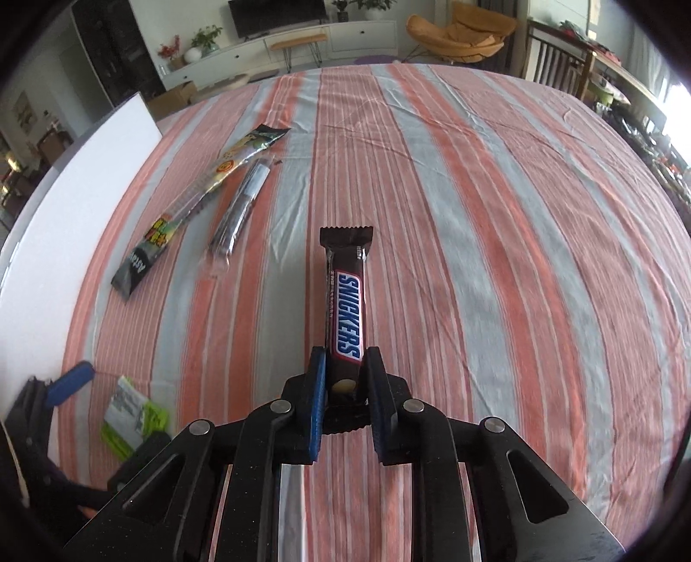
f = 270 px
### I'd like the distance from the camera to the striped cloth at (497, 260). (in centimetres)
14.8 cm

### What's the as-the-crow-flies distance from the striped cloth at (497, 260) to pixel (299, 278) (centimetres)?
12.4 cm

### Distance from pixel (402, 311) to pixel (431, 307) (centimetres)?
1.6 cm

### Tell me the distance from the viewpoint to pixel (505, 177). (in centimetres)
18.2 cm

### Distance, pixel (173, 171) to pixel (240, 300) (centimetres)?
21.8 cm

